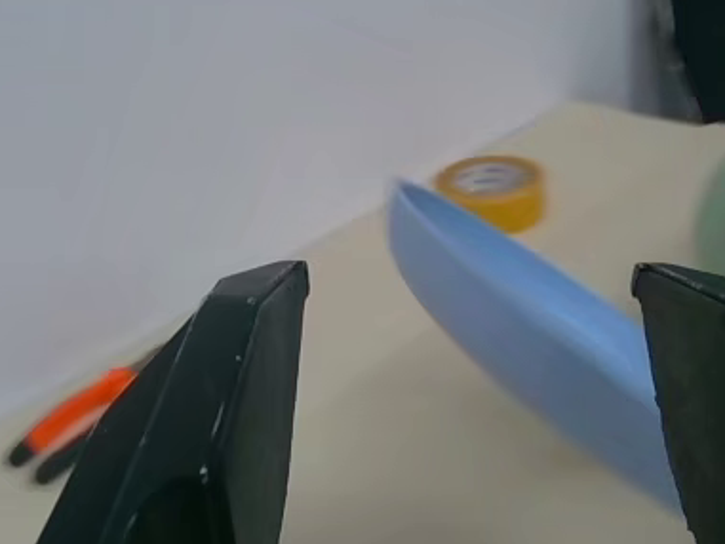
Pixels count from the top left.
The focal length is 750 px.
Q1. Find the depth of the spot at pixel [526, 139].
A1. 80.2 centimetres

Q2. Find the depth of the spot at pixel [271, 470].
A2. 7.8 centimetres

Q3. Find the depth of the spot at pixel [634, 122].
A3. 79.8 centimetres

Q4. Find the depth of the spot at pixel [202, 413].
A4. 6.6 centimetres

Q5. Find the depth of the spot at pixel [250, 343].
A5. 7.3 centimetres

